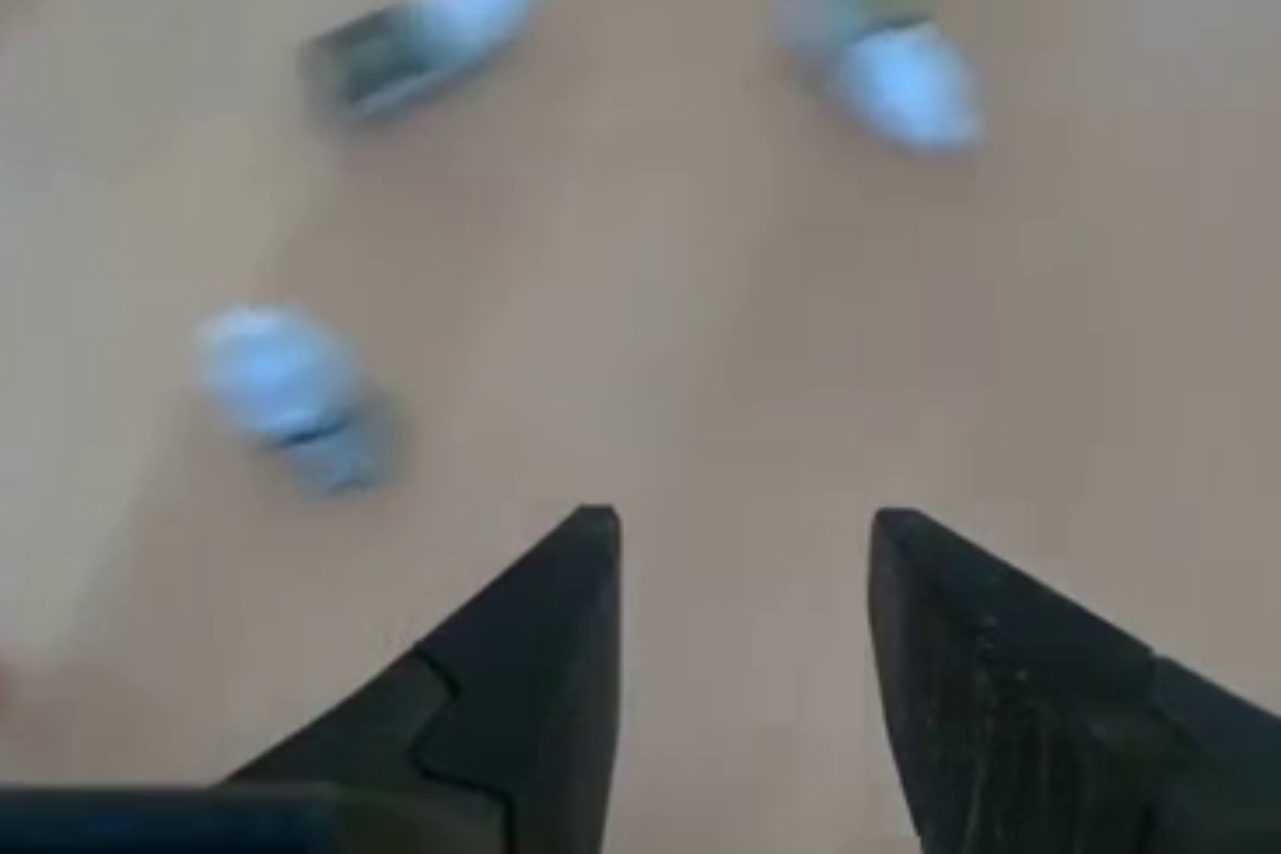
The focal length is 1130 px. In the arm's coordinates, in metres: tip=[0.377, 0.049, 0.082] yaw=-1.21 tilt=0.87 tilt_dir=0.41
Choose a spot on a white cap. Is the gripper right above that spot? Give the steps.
White cap: pixel (278, 369)
Going straight down, the gripper lands at: (728, 774)
Gap right in the image ≈ -0.069 m
Gap up in the image ≈ 0.053 m
Image right, in the arm's axes = (cos(yaw), sin(yaw)) = (cos(-1.21), sin(-1.21)) = (0.353, -0.936)
Image up, in the arm's axes = (-sin(yaw), cos(yaw)) = (0.936, 0.353)
Move = gap right * image right + gap up * image up = -0.069 * (0.353, -0.936) + 0.053 * (0.936, 0.353) = (0.025, 0.083) m
Target = tip + move = (0.377, 0.049) + (0.025, 0.083) = (0.402, 0.132) m
Distance to move = sqrt(0.025^2 + 0.083^2) = 0.087 m
Lined up (within 0.02 m)? 0.087 >= 0.02, so no
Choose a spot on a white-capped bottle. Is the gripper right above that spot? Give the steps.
White-capped bottle: pixel (862, 33)
Going straight down, the gripper lands at: (728, 774)
Gap right in the image ≈ 0.032 m
Gap up in the image ≈ 0.140 m
Image right, in the arm's axes = (cos(yaw), sin(yaw)) = (cos(-1.21), sin(-1.21)) = (0.353, -0.936)
Image up, in the arm's axes = (-sin(yaw), cos(yaw)) = (0.936, 0.353)
Move = gap right * image right + gap up * image up = 0.032 * (0.353, -0.936) + 0.140 * (0.936, 0.353) = (0.142, 0.019) m
Target = tip + move = (0.377, 0.049) + (0.142, 0.019) = (0.519, 0.068) m
Distance to move = sqrt(0.142^2 + 0.019^2) = 0.143 m
Lined up (within 0.02 m)? 0.143 >= 0.02, so no
